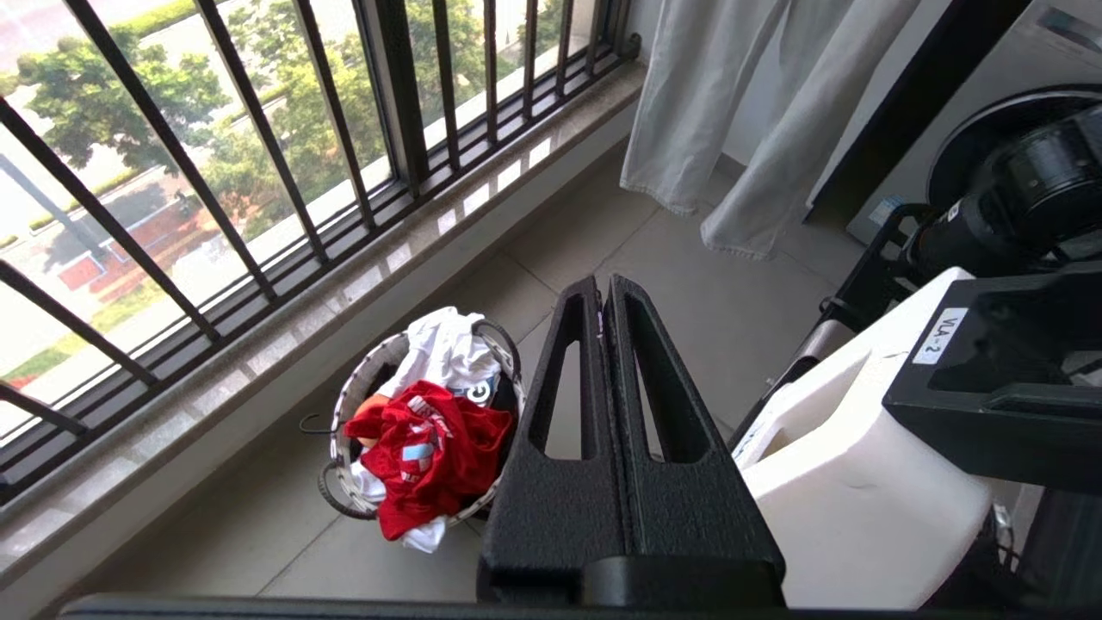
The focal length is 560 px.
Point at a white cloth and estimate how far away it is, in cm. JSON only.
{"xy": [713, 35], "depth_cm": 91.9}
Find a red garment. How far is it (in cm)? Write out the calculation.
Position in the image: (437, 433)
Opposite edges: (374, 474), (510, 416)
Apparent size = sqrt((510 - 374)^2 + (474 - 416)^2) = 148 px
Real size: about 26.3 cm
Depth = focal length * real size / apparent size = 560 * 26.3 / 148 = 99.5 cm
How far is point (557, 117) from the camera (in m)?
1.548
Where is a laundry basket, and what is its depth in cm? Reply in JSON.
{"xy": [384, 356], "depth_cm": 112.7}
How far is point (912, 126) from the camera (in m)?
1.437
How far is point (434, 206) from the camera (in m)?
1.360
